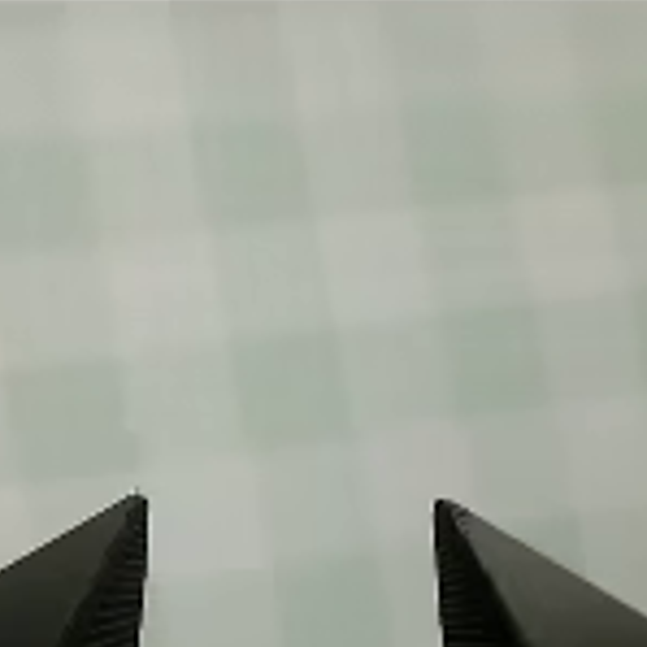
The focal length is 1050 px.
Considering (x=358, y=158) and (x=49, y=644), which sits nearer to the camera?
(x=49, y=644)

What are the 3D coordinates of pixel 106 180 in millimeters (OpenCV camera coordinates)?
(-76, -50, 366)

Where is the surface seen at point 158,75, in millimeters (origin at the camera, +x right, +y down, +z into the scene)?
(-59, -89, 378)

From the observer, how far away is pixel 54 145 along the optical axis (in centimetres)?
36.5

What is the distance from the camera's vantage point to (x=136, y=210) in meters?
0.367

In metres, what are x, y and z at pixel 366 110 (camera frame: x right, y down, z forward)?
(0.016, -0.079, 0.393)

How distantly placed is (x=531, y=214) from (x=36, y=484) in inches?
8.11

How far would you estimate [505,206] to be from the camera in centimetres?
39.8

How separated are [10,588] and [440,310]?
0.994ft

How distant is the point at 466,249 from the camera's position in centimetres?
39.1

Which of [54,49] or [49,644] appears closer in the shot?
[49,644]

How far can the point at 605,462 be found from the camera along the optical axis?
0.388 m

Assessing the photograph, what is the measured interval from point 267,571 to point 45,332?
111 millimetres

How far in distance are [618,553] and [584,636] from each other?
0.316 meters

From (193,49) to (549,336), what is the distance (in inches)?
6.62

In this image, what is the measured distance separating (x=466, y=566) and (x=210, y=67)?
11.97 inches

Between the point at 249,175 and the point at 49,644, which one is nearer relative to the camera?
the point at 49,644

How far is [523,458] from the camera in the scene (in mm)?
381

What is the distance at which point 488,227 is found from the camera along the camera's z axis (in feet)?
1.295

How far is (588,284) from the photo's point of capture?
0.400 m

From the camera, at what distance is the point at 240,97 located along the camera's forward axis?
15.08 inches
